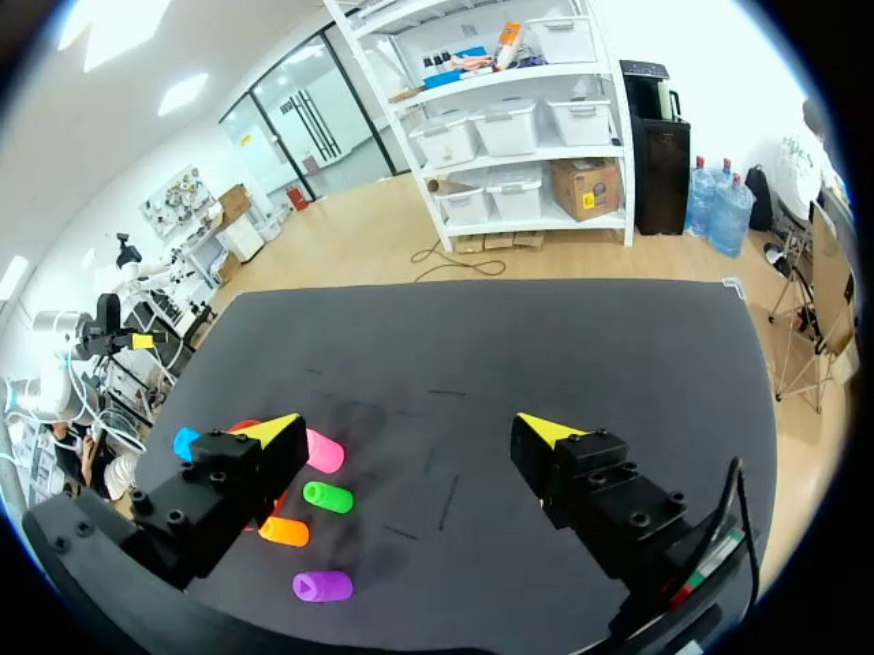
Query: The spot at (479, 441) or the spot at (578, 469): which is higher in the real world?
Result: spot at (578, 469)
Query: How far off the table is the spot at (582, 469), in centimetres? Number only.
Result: 19.3
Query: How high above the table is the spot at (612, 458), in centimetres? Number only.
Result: 18.9
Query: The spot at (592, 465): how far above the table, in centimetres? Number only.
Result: 19.1
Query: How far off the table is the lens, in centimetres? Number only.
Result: 27.7
